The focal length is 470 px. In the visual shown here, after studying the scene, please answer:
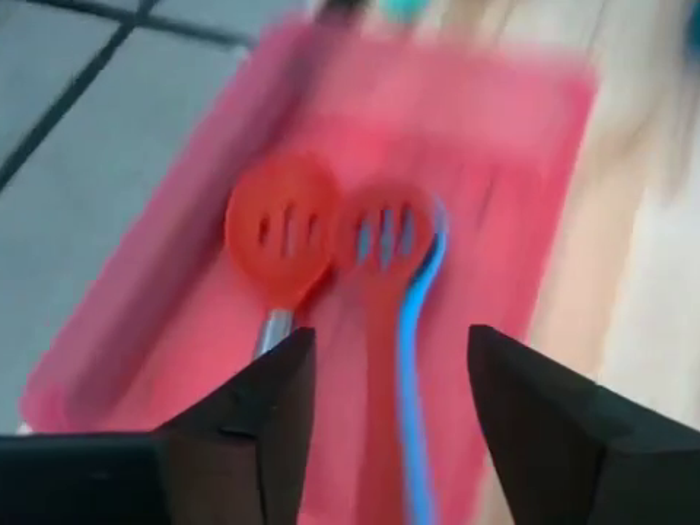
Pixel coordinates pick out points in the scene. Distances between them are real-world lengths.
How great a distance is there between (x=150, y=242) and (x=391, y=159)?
5.84 inches

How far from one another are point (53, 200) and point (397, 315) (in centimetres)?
157.9

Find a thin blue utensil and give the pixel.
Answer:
(409,365)

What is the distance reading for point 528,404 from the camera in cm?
7.7

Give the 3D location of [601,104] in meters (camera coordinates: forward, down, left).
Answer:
(0.288, -0.098, -0.155)

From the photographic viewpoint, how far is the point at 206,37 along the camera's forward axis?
65.78 inches

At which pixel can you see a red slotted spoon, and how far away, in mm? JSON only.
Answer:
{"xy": [385, 239], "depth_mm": 238}

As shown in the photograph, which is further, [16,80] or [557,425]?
[16,80]

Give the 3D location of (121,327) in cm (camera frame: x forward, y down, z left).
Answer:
(23.7, 3.3, 11.5)

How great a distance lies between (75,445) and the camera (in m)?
0.036

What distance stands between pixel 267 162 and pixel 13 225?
59.89 inches

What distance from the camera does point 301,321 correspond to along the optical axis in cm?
25.6

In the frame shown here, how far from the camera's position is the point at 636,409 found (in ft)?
0.218

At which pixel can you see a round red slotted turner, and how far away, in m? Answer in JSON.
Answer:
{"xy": [280, 234], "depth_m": 0.273}

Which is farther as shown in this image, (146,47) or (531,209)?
(146,47)

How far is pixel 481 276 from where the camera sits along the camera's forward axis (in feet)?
0.828

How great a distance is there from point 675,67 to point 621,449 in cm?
32.4

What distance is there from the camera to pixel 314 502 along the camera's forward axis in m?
0.218

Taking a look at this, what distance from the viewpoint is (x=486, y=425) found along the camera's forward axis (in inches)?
3.74

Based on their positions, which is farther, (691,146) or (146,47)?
(146,47)
